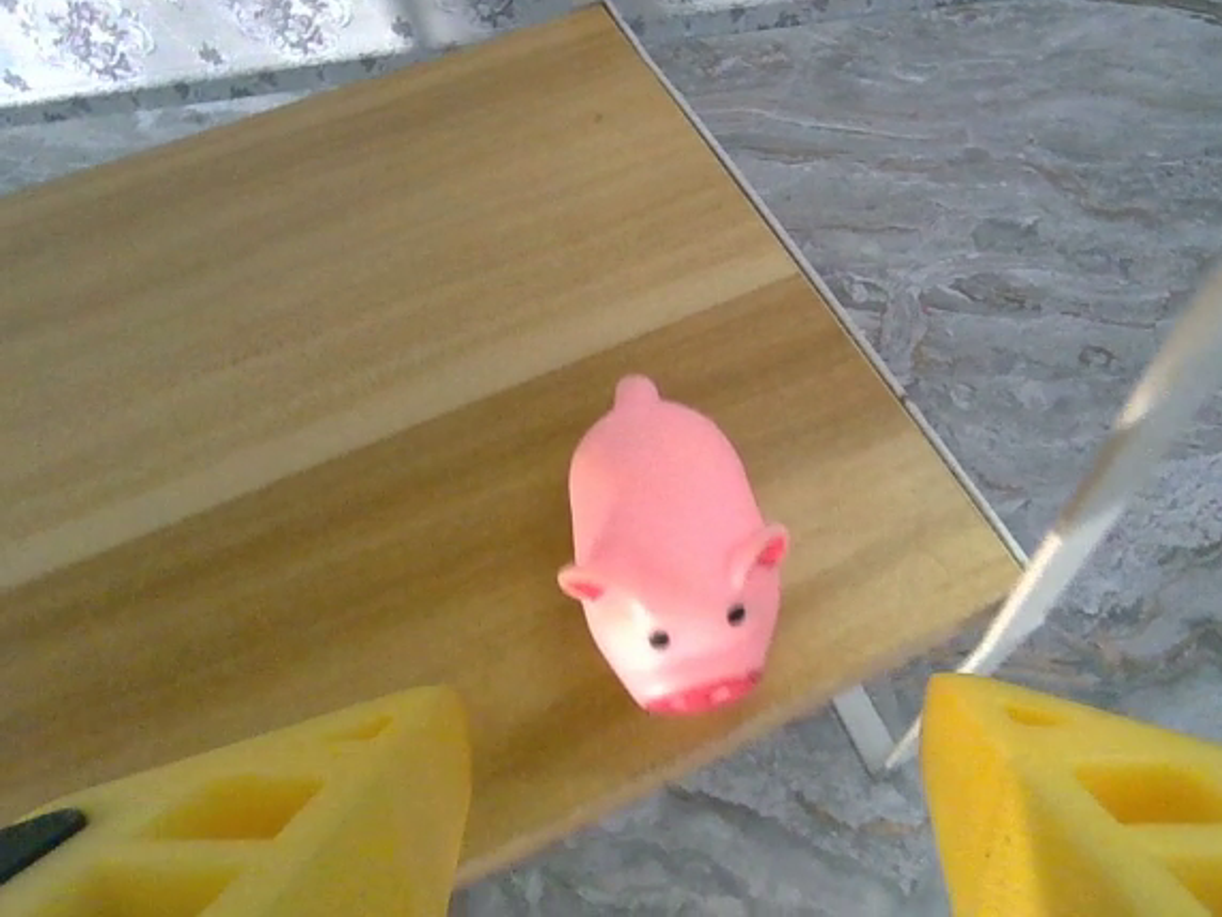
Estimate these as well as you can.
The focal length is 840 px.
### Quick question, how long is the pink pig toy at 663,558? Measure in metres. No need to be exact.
0.05m

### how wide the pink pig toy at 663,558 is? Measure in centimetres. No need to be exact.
3cm

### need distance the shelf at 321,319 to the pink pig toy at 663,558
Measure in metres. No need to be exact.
0.11m

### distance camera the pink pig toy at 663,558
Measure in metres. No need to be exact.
0.12m

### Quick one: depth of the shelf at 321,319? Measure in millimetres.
181mm

